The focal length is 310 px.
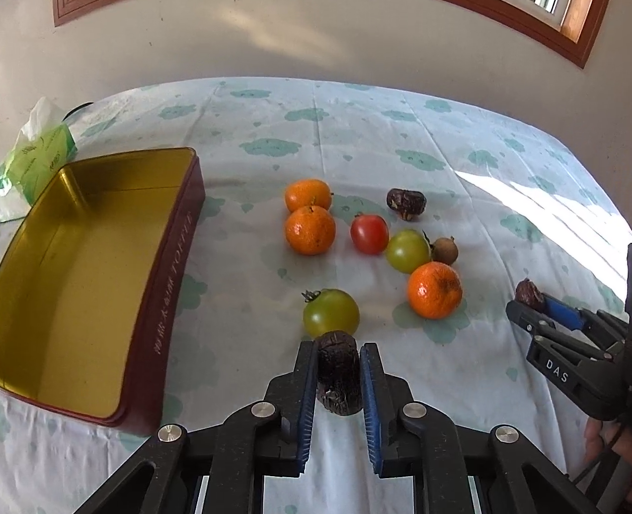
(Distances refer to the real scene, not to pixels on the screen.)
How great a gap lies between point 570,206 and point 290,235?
457 mm

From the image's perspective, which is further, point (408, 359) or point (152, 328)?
point (408, 359)

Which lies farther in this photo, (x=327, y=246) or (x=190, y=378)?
(x=327, y=246)

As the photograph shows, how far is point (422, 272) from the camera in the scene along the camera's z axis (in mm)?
210

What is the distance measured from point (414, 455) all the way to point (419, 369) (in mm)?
150

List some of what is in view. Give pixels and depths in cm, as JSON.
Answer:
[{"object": "toffee tin", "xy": [164, 277], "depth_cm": 18.7}, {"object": "wrinkled dark fruit", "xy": [337, 372], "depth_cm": 10.7}]

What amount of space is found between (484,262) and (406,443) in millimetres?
250

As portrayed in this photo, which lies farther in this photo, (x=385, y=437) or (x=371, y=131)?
(x=371, y=131)

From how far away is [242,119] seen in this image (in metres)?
0.39

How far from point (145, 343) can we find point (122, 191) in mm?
210

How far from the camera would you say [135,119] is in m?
0.39

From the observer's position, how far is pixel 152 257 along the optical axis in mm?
236

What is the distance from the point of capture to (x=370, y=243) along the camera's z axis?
0.24 m

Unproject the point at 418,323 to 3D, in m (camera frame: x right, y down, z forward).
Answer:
(0.077, 0.050, 0.219)

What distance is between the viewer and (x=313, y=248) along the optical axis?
0.24 m

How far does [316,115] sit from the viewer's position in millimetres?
412

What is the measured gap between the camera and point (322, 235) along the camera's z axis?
0.23 m

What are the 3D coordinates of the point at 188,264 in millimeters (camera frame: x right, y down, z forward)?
(-105, 5, 236)
